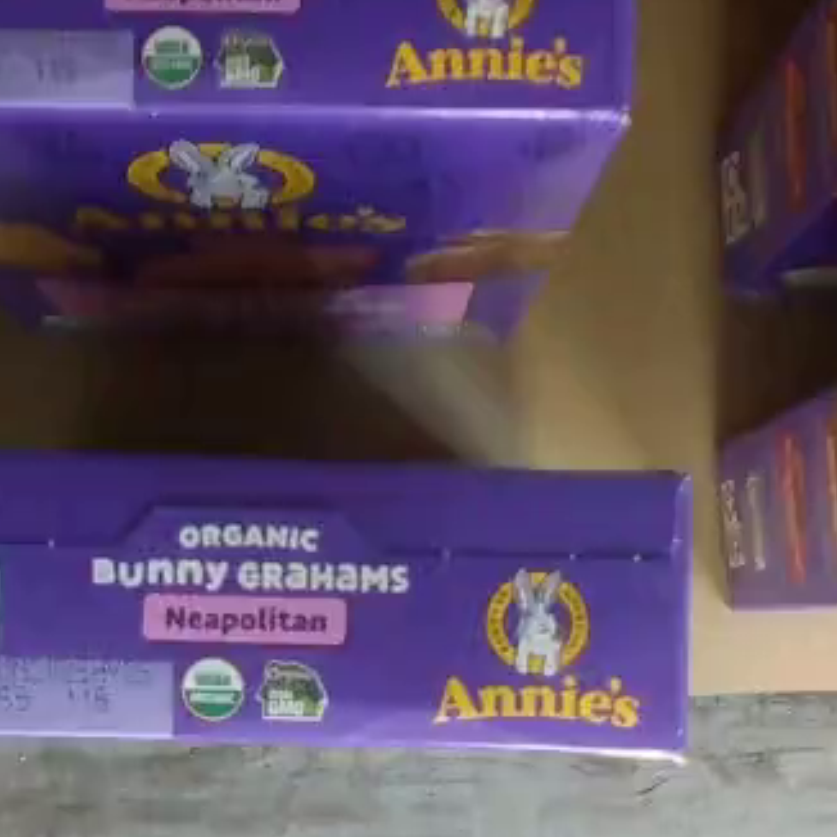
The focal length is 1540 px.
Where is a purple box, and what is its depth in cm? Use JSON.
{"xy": [11, 594], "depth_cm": 24.2}
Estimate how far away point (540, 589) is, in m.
0.24
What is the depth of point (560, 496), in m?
0.24
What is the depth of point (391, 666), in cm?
23.9
